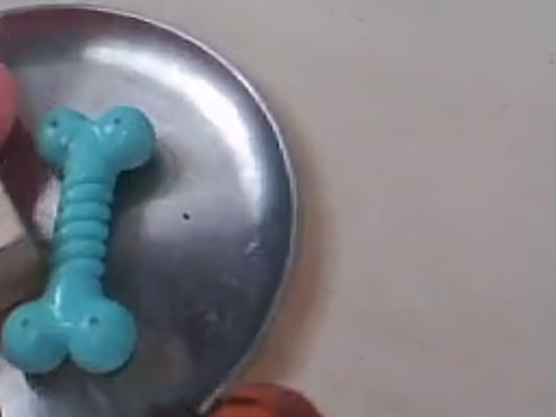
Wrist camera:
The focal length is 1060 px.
Quick one: depth of the spot at pixel (x=332, y=307)? I need it in m.
0.478 m.

Let me know the depth of the spot at pixel (x=133, y=256). I need it in m.
0.500 m.

The spot at pixel (x=130, y=135) — depth? I need it in m.
0.509 m.

